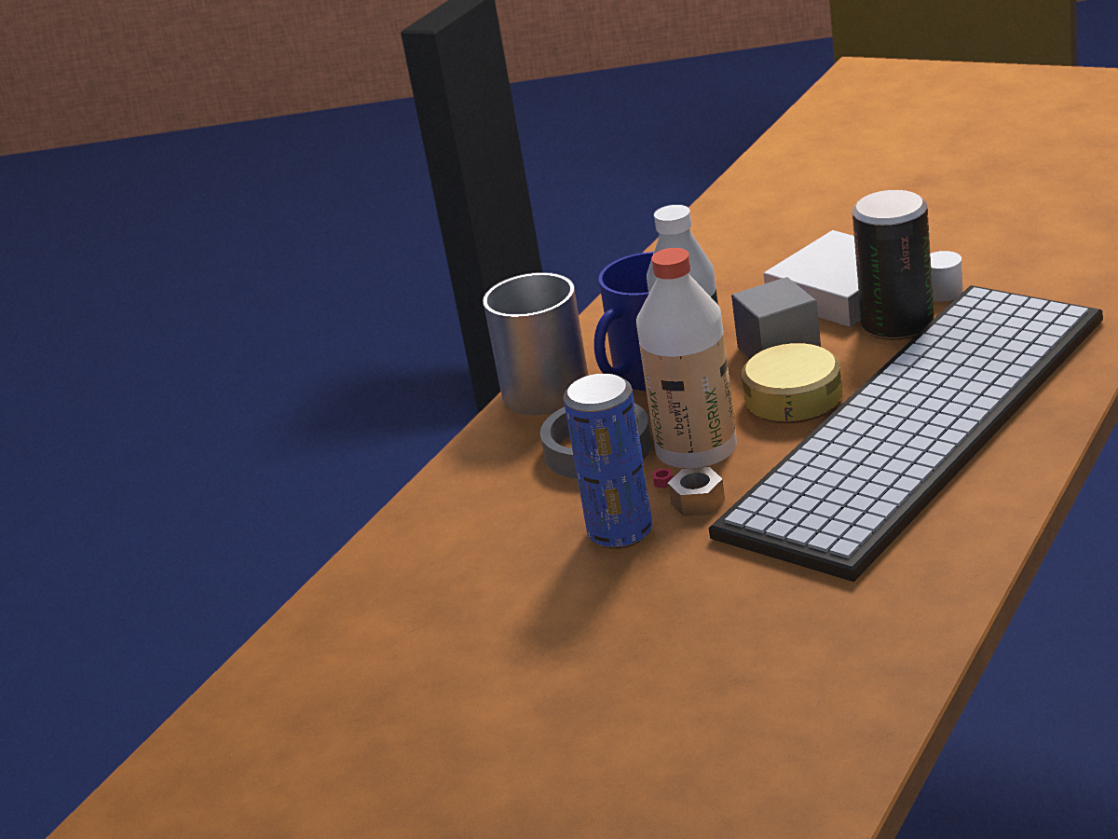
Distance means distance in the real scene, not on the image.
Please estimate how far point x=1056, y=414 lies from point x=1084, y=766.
97 cm
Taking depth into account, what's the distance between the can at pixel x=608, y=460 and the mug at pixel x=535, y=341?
24 cm
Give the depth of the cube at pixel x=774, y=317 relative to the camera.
165 cm
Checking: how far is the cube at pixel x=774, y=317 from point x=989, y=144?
51 cm
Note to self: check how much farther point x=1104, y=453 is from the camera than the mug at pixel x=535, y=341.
133 cm
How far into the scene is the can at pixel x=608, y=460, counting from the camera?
143 cm
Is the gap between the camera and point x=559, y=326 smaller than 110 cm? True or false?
False
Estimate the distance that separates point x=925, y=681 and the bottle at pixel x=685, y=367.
35 cm
